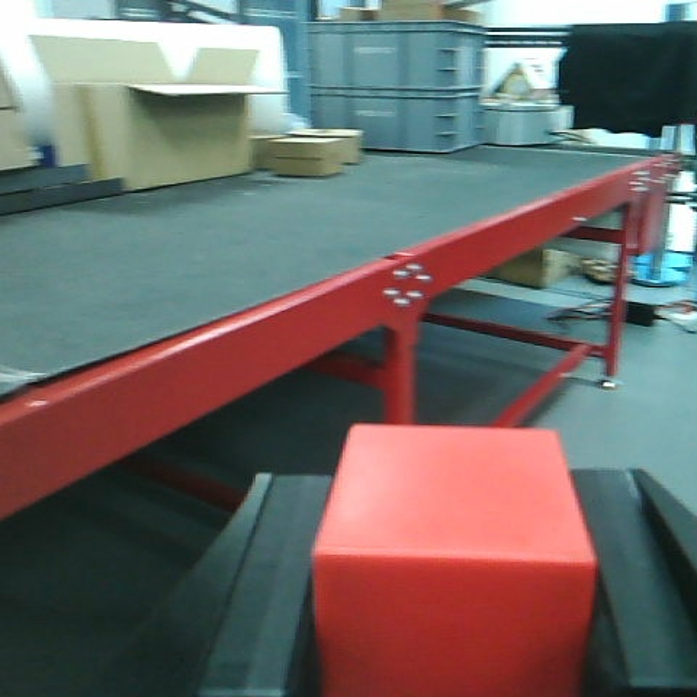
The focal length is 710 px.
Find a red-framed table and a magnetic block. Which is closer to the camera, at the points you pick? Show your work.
Red-framed table: pixel (196, 278), depth ≈ 105.6 cm
Magnetic block: pixel (456, 558), depth ≈ 8.5 cm
Compare the depths: 8.5 < 105.6
Closer to the camera: magnetic block
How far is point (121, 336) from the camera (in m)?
0.847
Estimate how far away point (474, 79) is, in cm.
256.6
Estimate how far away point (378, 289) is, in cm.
113.5
